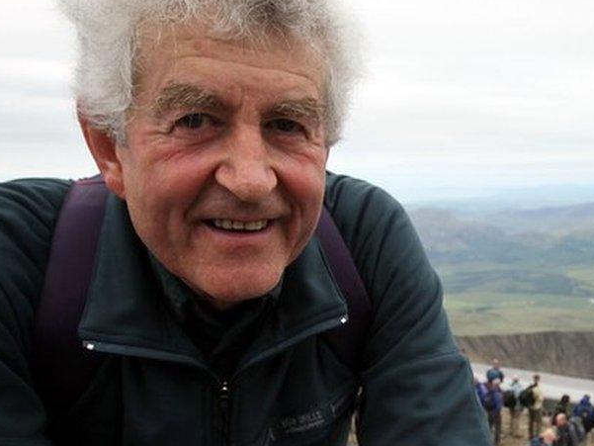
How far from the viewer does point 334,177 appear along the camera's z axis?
7.23 feet

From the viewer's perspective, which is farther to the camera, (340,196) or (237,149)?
(340,196)

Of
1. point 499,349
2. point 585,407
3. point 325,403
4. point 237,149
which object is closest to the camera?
point 237,149

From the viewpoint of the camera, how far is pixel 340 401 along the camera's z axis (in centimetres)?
184

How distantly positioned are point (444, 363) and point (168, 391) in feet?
2.54

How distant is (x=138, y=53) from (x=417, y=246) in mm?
1009

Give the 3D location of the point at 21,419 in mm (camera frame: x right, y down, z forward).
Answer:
(-621, 444, 1490)

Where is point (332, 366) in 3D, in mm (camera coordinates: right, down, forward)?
(101, 404, 1817)

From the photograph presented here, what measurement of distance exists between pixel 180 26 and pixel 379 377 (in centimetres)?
106

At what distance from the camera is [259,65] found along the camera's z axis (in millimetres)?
1434

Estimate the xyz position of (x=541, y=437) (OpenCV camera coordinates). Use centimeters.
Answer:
(434, 381, 1127)

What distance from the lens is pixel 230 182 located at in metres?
1.43

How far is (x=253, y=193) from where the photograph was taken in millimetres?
1439

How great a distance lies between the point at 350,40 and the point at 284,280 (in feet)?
2.13

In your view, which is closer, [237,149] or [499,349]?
[237,149]

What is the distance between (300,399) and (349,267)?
390 millimetres

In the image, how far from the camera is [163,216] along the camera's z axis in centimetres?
150

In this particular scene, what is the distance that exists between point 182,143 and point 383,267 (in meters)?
0.73

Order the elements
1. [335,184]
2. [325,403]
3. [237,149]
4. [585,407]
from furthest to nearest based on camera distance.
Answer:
[585,407] > [335,184] > [325,403] > [237,149]

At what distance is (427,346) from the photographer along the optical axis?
1830mm

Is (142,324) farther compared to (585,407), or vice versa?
(585,407)

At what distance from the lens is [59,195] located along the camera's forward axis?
178 centimetres

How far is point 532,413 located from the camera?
14.7 m
